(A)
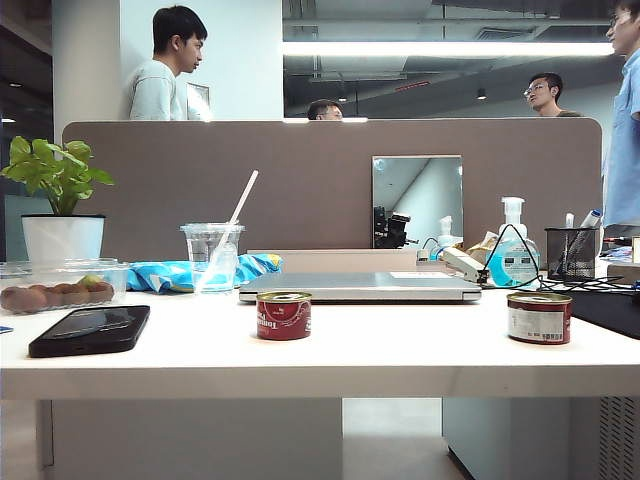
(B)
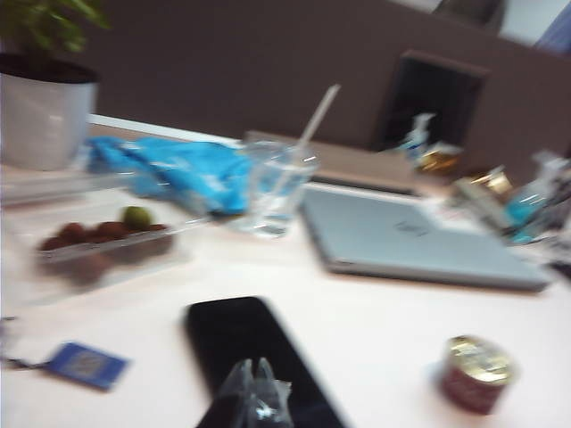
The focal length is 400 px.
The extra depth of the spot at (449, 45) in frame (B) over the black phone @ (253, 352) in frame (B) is 48.2 cm.
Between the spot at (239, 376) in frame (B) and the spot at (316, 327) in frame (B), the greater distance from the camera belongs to the spot at (316, 327) in frame (B).
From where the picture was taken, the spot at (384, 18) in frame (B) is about 75.4 cm away.
